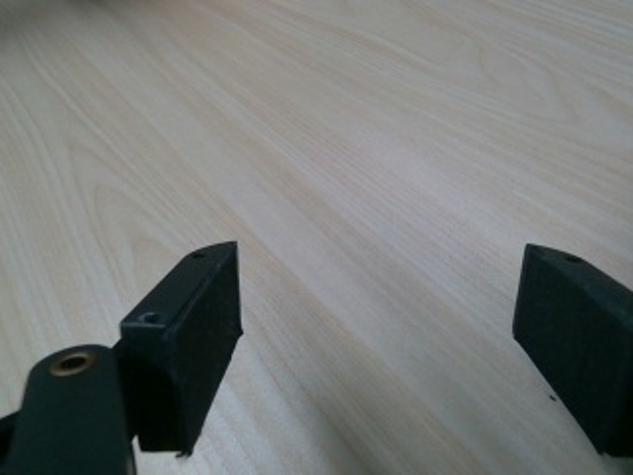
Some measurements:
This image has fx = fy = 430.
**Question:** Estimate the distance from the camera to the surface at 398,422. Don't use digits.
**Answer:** twelve centimetres

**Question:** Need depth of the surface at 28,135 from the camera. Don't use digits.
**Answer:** twenty-four centimetres

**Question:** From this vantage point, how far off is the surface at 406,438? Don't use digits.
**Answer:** twelve centimetres

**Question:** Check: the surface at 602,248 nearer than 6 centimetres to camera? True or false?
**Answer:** false

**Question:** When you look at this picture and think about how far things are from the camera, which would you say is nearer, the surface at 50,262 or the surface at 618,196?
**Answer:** the surface at 618,196

